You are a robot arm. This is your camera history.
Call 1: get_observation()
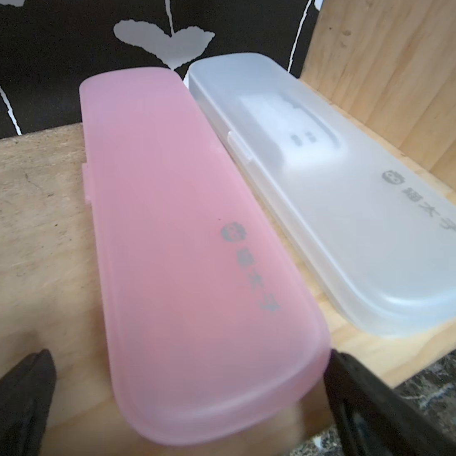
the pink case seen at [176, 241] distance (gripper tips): 4.2cm.
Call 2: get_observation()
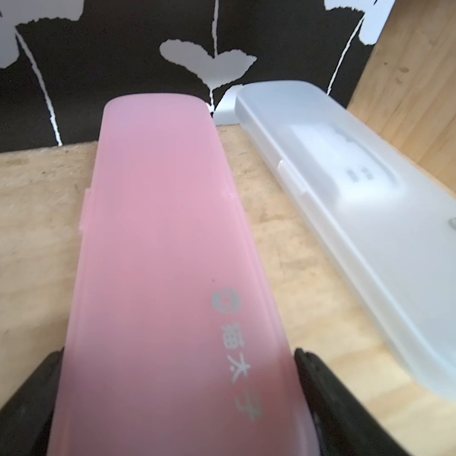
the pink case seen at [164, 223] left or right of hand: Left.
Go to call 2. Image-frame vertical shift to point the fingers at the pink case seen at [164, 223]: Up.
